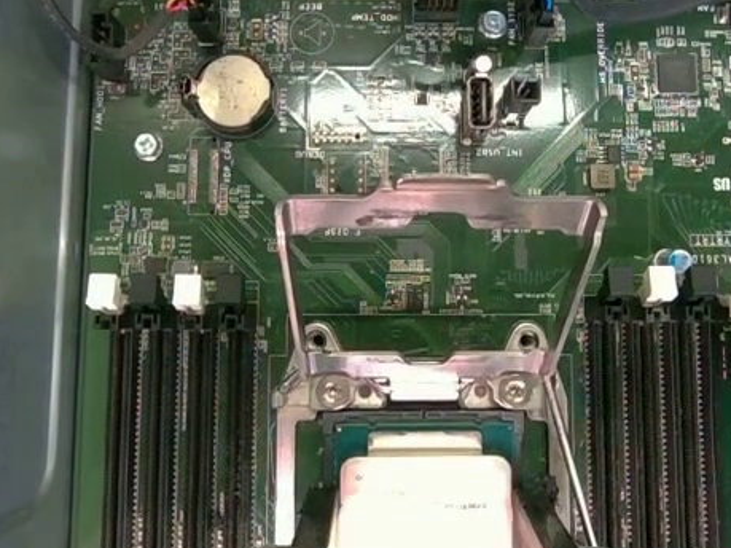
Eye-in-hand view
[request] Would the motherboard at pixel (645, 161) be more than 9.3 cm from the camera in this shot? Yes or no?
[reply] Yes
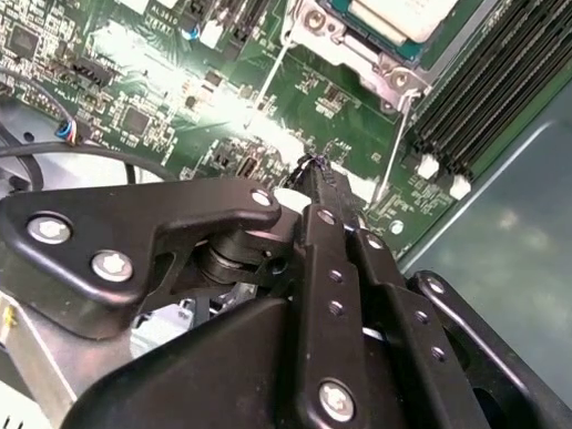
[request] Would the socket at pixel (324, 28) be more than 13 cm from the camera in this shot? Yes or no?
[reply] Yes
